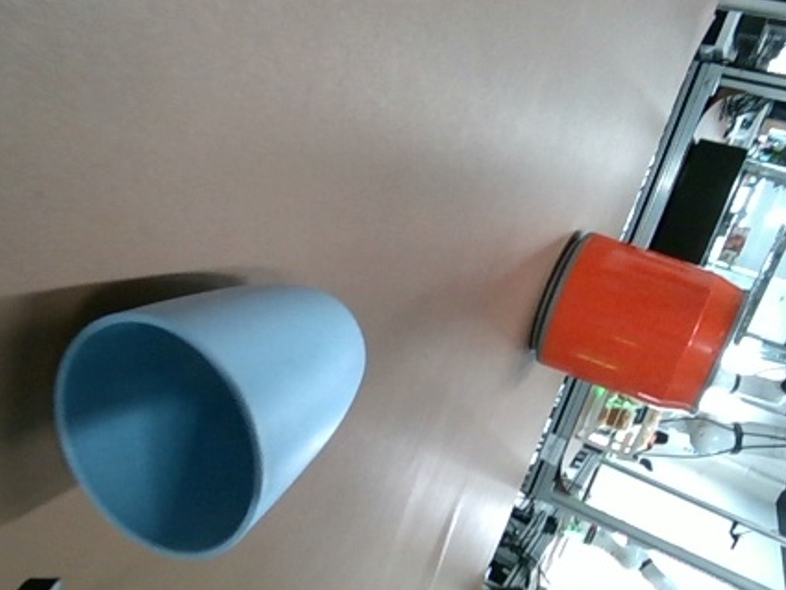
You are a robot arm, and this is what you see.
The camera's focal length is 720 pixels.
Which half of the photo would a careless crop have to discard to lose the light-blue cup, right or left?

left

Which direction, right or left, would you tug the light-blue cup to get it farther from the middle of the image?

left

